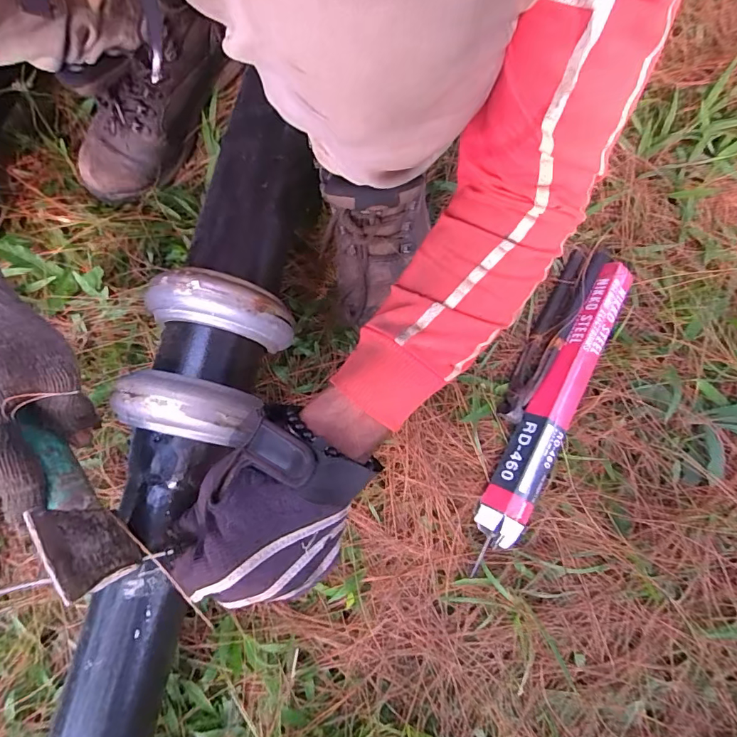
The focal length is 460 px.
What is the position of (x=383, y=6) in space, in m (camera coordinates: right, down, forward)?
(0.004, -0.106, 0.135)

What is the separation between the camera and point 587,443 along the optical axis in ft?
1.600

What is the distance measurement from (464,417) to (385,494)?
0.382 ft

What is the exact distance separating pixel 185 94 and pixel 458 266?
0.431 meters

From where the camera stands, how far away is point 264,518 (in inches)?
10.90

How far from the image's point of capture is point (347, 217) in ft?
1.473

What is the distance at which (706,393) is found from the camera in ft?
1.667

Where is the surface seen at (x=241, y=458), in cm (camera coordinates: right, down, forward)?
(-7.9, 5.6, 28.7)

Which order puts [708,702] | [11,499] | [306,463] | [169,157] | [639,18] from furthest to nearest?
[169,157] > [708,702] > [11,499] > [306,463] > [639,18]

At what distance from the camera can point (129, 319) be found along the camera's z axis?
0.515 meters

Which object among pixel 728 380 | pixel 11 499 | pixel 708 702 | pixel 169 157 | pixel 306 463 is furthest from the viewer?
pixel 169 157

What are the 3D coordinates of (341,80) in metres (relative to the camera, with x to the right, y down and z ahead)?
(-0.009, -0.099, 0.158)

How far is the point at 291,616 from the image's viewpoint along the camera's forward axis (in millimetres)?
451

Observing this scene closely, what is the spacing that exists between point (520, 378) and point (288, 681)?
382mm

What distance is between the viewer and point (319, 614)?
1.472ft

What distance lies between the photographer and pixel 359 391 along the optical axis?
0.289 metres

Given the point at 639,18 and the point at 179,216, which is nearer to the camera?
the point at 639,18

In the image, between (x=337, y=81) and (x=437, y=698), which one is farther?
(x=437, y=698)

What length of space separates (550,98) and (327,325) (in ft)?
1.124

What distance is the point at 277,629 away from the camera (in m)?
0.446

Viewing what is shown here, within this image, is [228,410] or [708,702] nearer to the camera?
[228,410]

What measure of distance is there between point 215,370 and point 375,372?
6.71 inches

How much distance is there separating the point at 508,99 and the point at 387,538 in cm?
39.0
